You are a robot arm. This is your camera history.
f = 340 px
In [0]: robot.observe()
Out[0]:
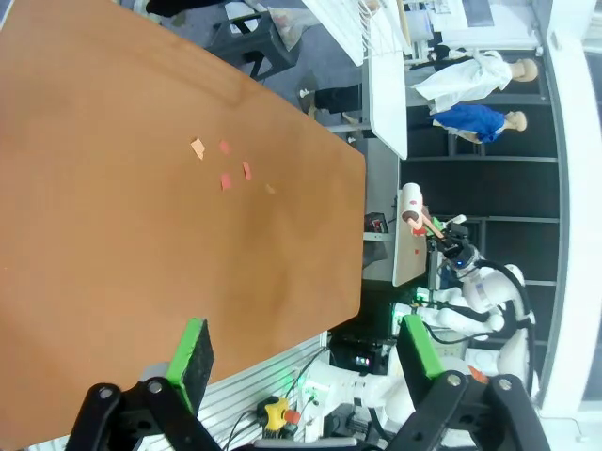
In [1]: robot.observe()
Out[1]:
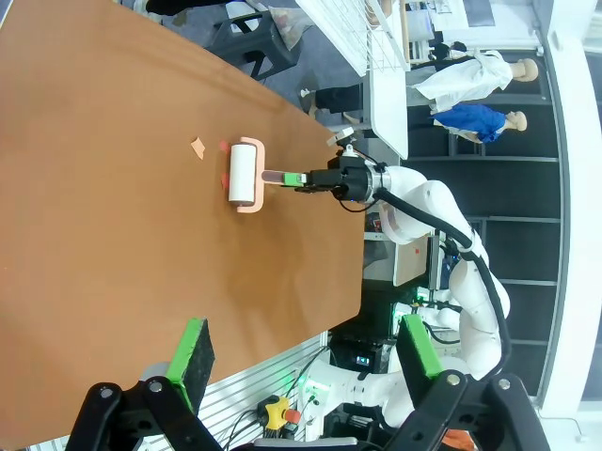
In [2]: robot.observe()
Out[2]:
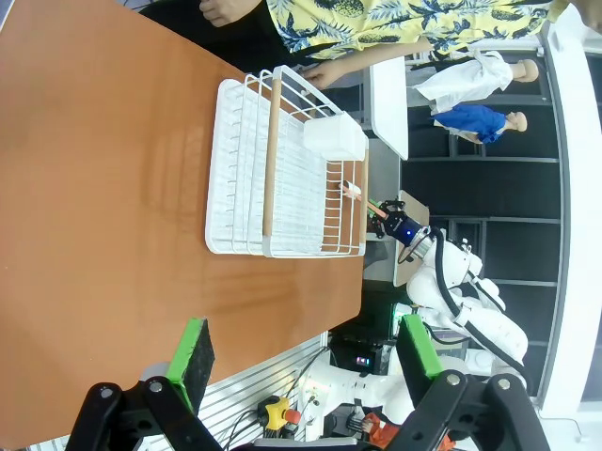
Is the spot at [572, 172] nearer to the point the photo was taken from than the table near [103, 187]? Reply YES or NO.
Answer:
NO
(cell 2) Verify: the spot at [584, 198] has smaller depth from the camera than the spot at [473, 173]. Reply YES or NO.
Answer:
YES
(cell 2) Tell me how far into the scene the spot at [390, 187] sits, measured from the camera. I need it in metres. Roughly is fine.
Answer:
~2.4 m
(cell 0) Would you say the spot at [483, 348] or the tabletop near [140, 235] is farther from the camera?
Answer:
the spot at [483, 348]
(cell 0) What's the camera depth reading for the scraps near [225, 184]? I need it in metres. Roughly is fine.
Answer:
~0.6 m
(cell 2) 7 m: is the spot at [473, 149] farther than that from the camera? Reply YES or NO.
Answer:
NO
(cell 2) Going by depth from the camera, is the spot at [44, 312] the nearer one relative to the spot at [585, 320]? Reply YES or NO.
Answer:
YES
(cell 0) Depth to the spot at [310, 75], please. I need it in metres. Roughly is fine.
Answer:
~2.5 m
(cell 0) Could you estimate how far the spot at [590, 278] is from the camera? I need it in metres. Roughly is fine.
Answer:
~2.7 m
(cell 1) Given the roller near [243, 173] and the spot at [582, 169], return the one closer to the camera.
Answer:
the roller near [243, 173]
